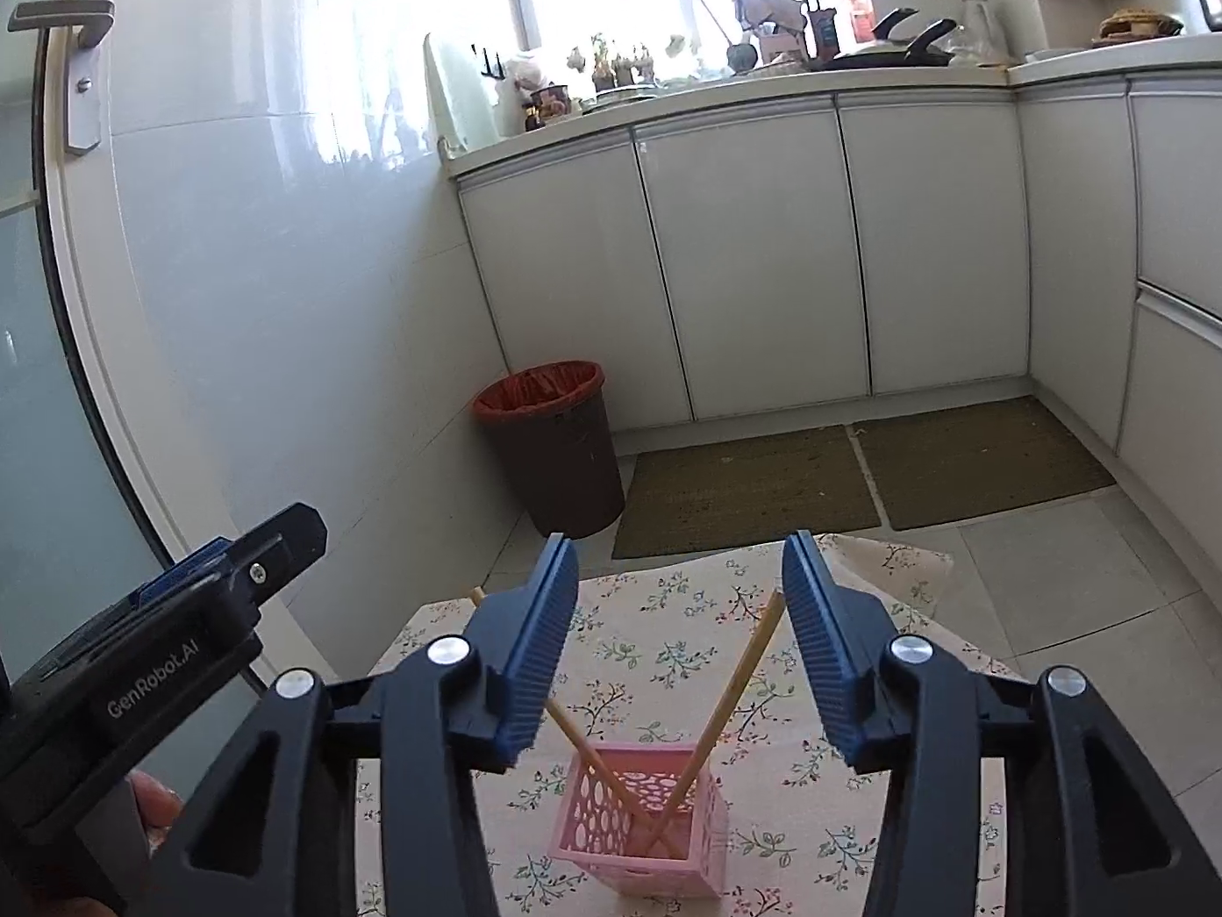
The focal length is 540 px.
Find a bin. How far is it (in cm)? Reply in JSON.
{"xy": [542, 418], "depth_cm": 92.2}
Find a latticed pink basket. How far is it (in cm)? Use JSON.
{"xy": [596, 822], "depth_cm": 23.6}
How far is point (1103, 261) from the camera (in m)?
0.699
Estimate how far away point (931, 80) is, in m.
0.829
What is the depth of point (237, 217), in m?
0.470
